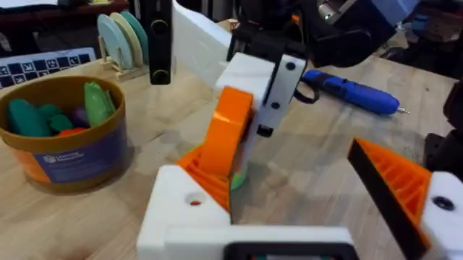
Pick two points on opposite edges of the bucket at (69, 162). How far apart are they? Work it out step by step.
Physical size ~ 15.5 cm
Edges: (59, 77), (67, 192)
Apparent size = sqrt((67 - 59)**2 + (192 - 77)**2) = 115 px
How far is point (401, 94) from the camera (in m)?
0.653
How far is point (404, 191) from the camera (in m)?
0.121
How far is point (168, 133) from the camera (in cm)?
43.8
